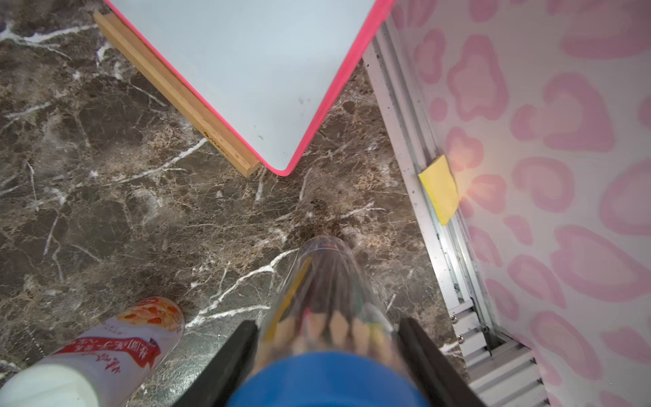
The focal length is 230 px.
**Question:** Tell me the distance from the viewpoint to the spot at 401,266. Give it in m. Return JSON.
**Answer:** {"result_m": 0.304}

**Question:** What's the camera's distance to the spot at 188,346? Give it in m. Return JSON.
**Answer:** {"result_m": 0.274}

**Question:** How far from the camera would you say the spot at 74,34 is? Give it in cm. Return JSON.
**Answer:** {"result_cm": 26.0}

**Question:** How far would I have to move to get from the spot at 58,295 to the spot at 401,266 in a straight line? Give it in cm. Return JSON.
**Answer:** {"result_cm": 40.7}

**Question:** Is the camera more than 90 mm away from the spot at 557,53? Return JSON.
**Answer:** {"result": true}

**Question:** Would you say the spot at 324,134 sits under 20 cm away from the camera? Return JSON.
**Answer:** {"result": false}

